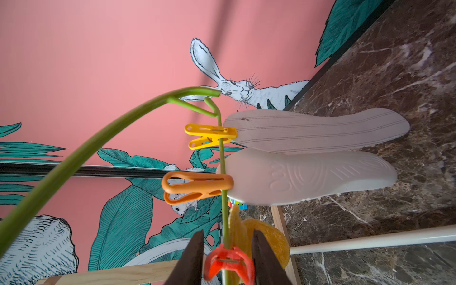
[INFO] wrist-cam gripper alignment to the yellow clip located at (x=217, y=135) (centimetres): left: 1, then up: 4
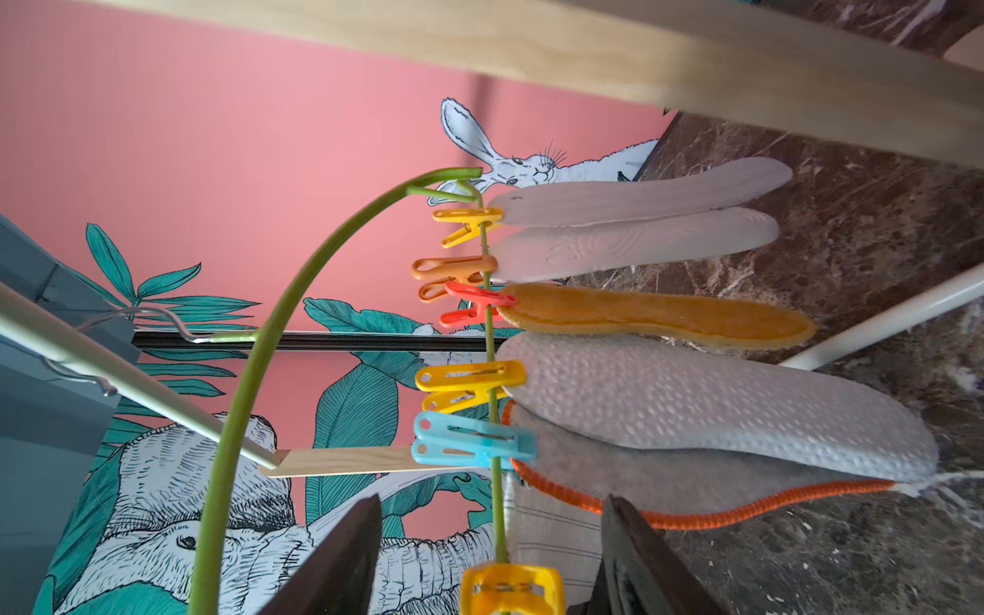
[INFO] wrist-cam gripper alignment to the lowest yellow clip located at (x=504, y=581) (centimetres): right: 1, then down: 5
